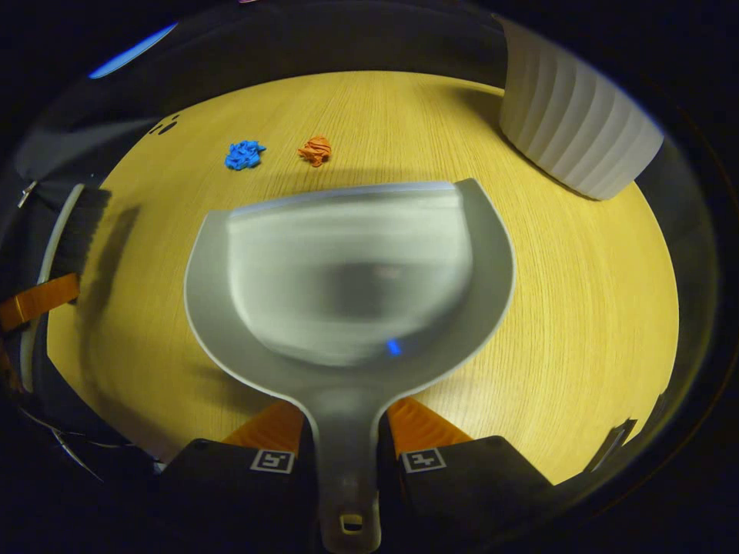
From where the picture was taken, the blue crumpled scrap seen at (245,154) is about 191 millimeters away.
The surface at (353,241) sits 163 millimeters from the camera.
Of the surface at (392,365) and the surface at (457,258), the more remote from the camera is the surface at (457,258).
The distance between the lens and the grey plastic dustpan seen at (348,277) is 158 millimeters.
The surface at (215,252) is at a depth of 155 millimeters.
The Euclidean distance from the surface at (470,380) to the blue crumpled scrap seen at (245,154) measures 286 millimeters.
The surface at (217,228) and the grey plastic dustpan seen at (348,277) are 111 millimeters apart.
